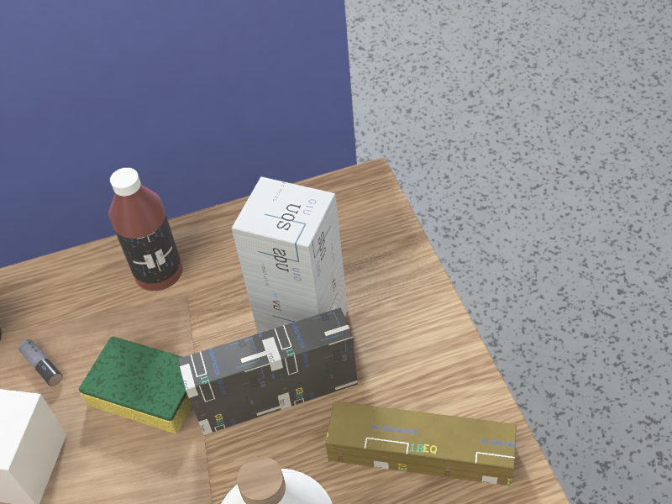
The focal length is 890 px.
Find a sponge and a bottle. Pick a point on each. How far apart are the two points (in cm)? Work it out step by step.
Sponge: at (138, 385), depth: about 95.0 cm
Bottle: at (144, 233), depth: about 99.4 cm
Gap in the image plane: about 16.3 cm
Depth gap = 99.4 - 95.0 = 4.4 cm
Total distance = sqrt(gap in the image plane^2 + depth gap^2) = sqrt(16.3^2 + 4.4^2) = 16.9 cm
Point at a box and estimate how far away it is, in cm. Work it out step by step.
Pixel: (270, 370)
Edges: (189, 397), (352, 343)
Size in pixels = sqrt((352 - 189)^2 + (397 - 343)^2) = 172 px
True size: about 17.2 cm
Distance = focal length * true size / size in pixels = 890 * 17.2 / 172 = 89.0 cm
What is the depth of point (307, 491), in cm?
61.9
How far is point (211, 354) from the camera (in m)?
0.894
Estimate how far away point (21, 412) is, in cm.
87.7
